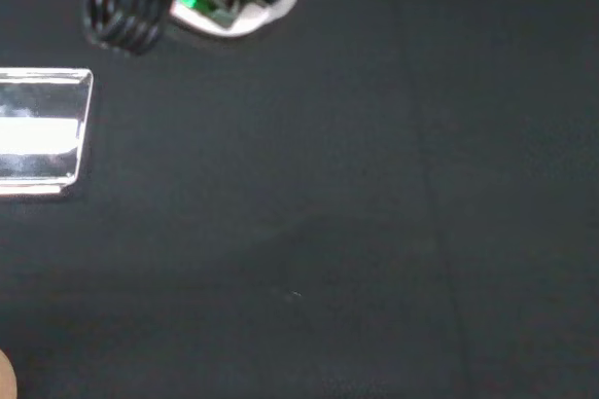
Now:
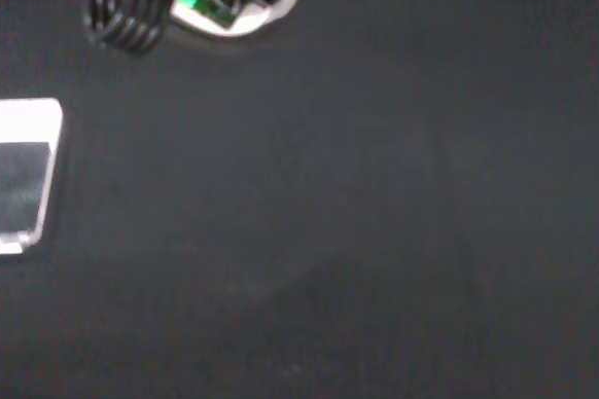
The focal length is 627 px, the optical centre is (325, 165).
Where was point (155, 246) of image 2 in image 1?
[177, 192]
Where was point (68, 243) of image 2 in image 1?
[101, 187]
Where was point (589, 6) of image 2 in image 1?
[545, 14]
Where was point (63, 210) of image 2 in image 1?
[96, 160]
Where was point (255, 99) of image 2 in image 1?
[262, 77]
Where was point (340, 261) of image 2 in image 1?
[334, 209]
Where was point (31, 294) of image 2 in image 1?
[69, 227]
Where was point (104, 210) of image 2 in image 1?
[132, 161]
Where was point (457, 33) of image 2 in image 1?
[434, 31]
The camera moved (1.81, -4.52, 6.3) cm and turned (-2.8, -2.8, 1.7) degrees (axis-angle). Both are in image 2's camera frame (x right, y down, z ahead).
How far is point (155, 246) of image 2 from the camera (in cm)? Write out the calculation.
Match in image 1: (177, 192)
Lens distortion: small
Corrected for the turn = (177, 192) rotated by (2.8, 2.8, -1.7) degrees = (210, 165)
Disparity in y = 165 - 246 = -81 px
Pixels from centre = 165 - 165 = 0 px
Depth = (focal length * move down - pixels from centre * move ahead) / disparity = (627 * (-4.52) - 0 * 6.3) / (-81) = (-2834.04 - 0) / (-81) = -2834.04 / (-81) = 35.0 cm
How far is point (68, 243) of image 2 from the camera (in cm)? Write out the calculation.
Match in image 1: (101, 187)
Lens distortion: small
Corrected for the turn = (101, 187) rotated by (2.8, 2.8, -1.7) degrees = (135, 162)
Disparity in y = 162 - 243 = -81 px
Pixels from centre = 162 - 165 = -3 px
Depth = (focal length * move down - pixels from centre * move ahead) / disparity = (627 * (-4.52) - (-3) * 6.3) / (-81) = (-2834.04 - (-18.9)) / (-81) = -2815.14 / (-81) = 34.8 cm
